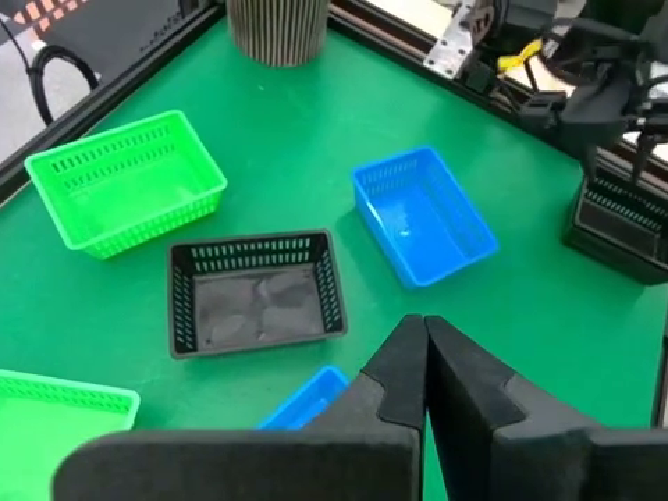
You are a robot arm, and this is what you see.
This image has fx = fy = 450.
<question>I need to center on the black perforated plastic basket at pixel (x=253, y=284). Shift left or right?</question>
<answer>left</answer>
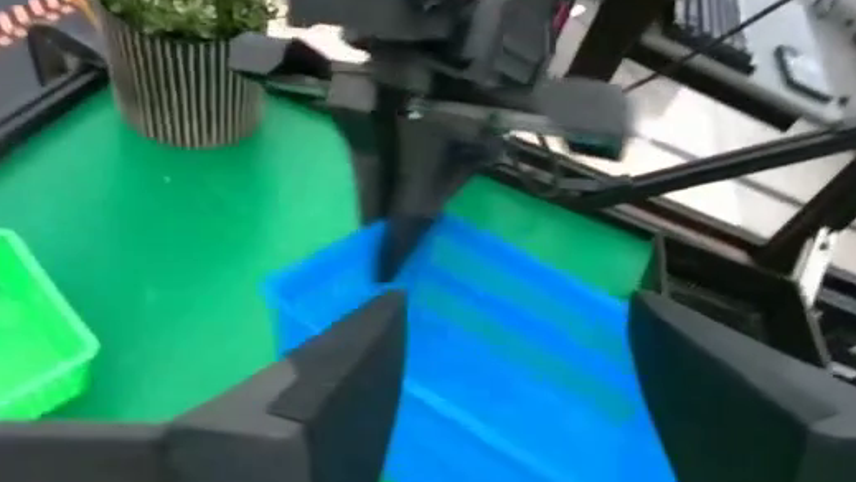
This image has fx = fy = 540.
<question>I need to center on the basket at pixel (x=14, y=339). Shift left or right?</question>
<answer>left</answer>
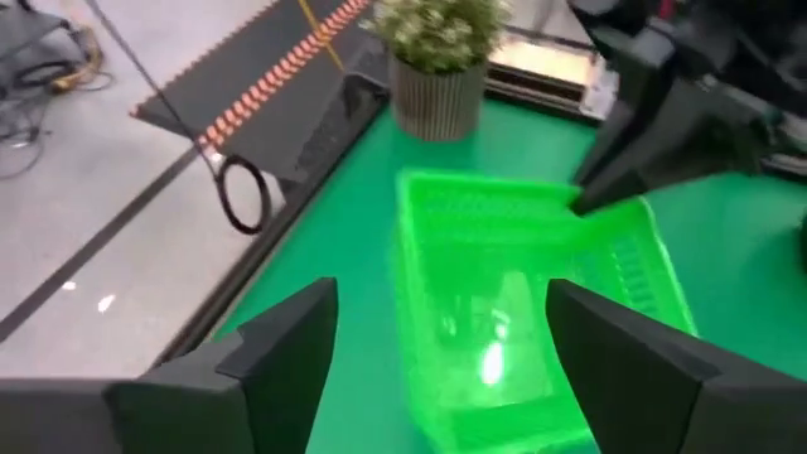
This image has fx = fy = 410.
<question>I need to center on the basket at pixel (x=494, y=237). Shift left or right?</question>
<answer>right</answer>
